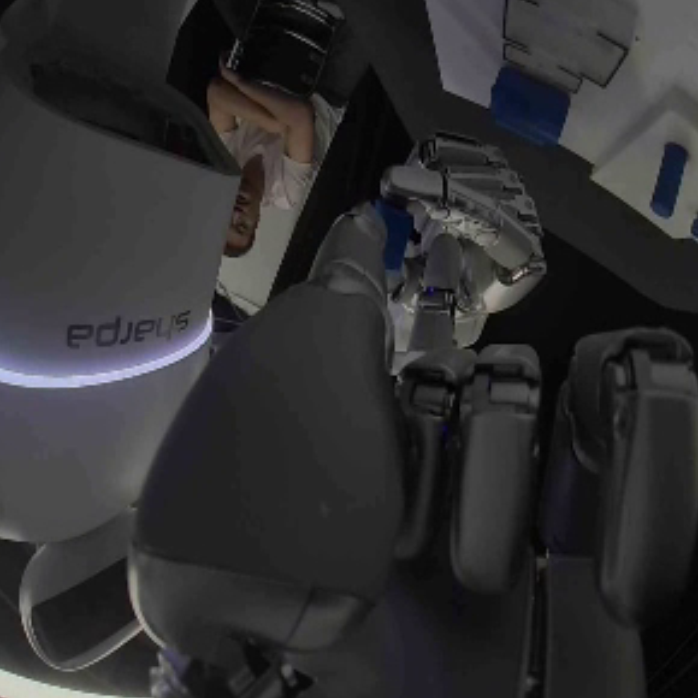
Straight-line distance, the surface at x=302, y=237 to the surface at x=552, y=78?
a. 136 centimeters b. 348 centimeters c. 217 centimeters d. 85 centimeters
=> a.
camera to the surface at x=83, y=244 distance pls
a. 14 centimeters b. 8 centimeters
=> a.
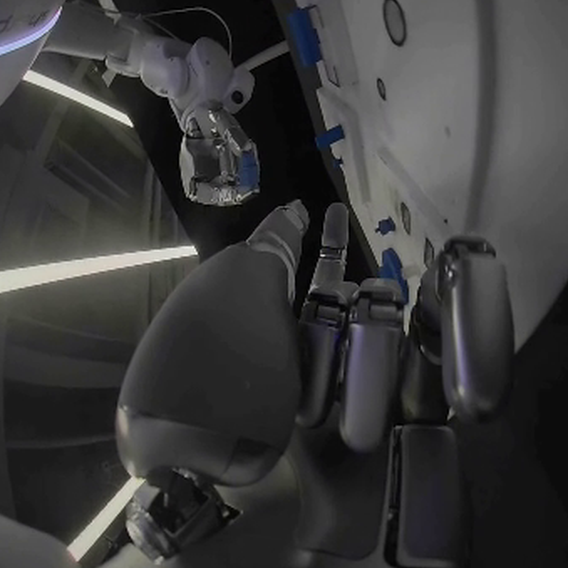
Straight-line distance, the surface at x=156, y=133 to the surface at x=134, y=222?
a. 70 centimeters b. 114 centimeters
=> b.
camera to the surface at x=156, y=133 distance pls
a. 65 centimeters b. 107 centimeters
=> b.
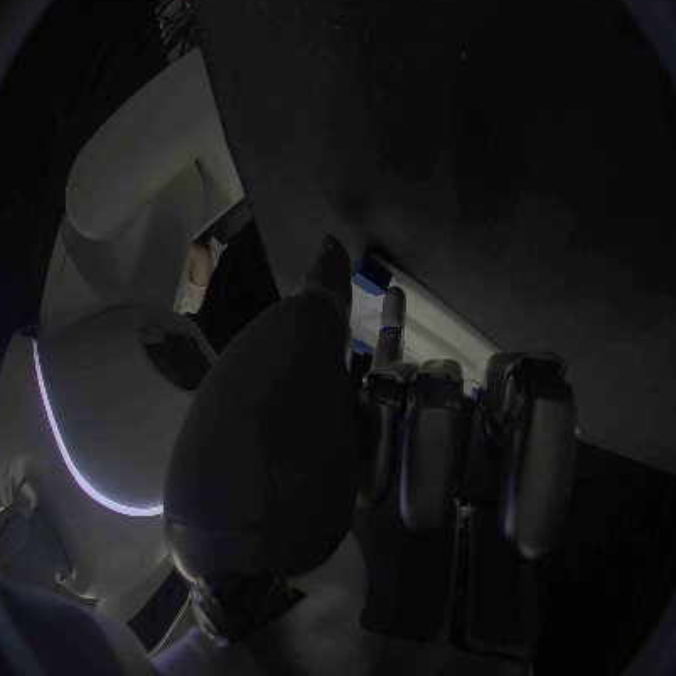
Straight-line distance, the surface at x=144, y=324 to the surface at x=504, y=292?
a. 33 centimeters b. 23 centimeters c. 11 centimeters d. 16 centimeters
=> a.
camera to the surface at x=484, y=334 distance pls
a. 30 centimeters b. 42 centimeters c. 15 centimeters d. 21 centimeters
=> c.
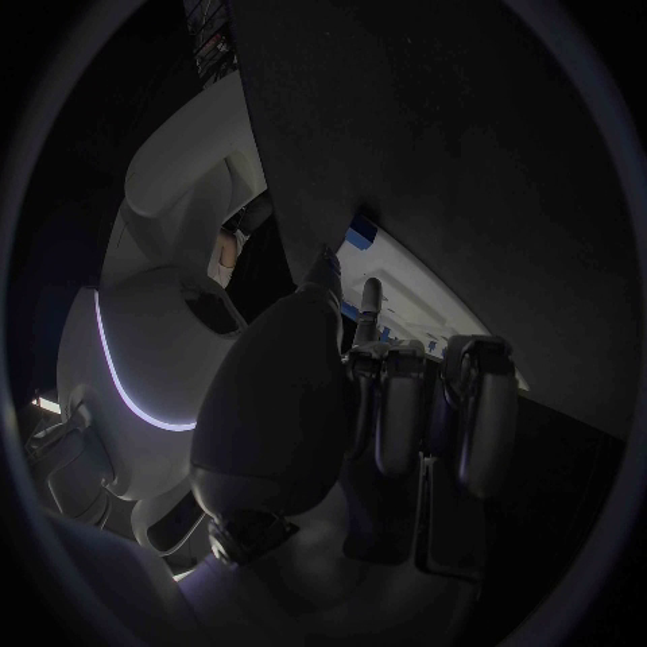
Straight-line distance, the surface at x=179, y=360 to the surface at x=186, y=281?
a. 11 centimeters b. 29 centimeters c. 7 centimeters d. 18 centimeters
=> a.
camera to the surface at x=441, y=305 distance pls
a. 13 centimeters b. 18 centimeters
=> b.
